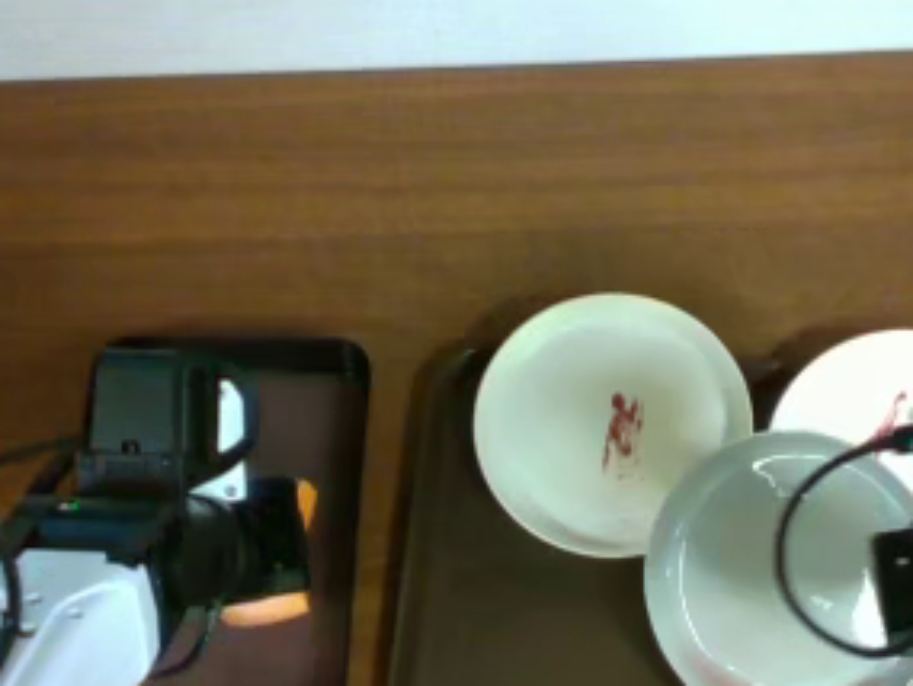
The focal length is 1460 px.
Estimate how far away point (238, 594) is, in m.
0.800
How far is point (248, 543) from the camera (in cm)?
78.5
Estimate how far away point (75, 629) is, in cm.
55.8
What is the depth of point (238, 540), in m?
0.769
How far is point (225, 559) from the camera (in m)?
0.747
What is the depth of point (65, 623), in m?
0.560
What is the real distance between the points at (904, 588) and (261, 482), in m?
0.347
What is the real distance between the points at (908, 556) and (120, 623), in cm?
38.6
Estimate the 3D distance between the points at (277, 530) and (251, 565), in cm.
2.4
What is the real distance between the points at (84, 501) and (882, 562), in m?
0.386
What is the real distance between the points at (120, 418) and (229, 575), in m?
0.119
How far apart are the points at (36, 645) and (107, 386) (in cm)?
17.1
